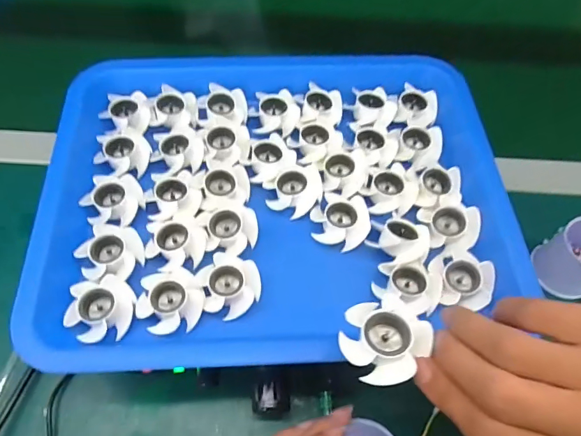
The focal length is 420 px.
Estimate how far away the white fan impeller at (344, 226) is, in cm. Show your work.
Edge pixels: (309, 217), (370, 217)
True span ≈ 4.5 cm
Span in the image = 370 − 309 = 61 px
Distance from the camera = focal length × true span ÷ span in the image = 420 × 4.5 ÷ 61 = 31.0 cm
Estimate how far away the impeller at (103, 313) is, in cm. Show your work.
Edge pixels: (64, 312), (133, 312)
True span ≈ 4.6 cm
Span in the image = 133 − 64 = 69 px
Distance from the camera = focal length × true span ÷ span in the image = 420 × 4.6 ÷ 69 = 28.0 cm
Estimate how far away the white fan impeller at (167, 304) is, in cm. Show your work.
Edge pixels: (135, 304), (204, 303)
True span ≈ 4.6 cm
Span in the image = √((204 − 135)² + (304 − 303)²) = 69 px
Distance from the camera = focal length × true span ÷ span in the image = 420 × 4.6 ÷ 69 = 28.0 cm
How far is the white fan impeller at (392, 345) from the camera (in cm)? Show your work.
Edge pixels: (338, 339), (433, 339)
True span ≈ 4.9 cm
Span in the image = 433 − 338 = 95 px
Distance from the camera = focal length × true span ÷ span in the image = 420 × 4.9 ÷ 95 = 21.7 cm
